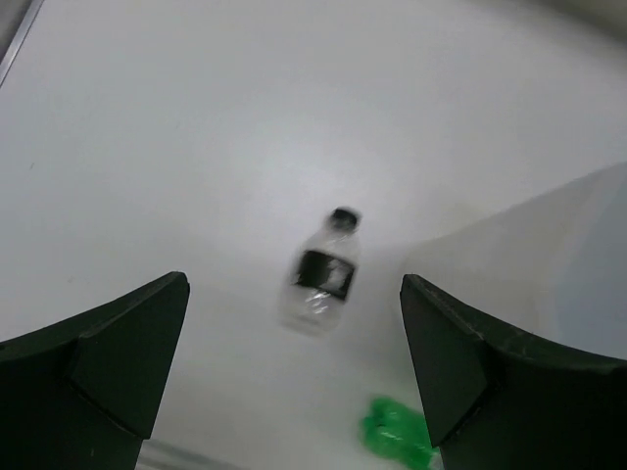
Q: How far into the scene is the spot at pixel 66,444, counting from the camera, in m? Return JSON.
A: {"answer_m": 0.078}
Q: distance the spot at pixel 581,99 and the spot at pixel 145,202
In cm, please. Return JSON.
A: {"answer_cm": 63.0}
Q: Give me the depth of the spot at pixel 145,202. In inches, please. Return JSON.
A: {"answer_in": 17.9}
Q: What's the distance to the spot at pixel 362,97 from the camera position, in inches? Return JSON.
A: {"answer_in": 20.0}
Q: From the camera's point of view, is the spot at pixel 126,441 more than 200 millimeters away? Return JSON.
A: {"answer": false}
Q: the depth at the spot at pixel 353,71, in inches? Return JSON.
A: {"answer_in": 20.1}
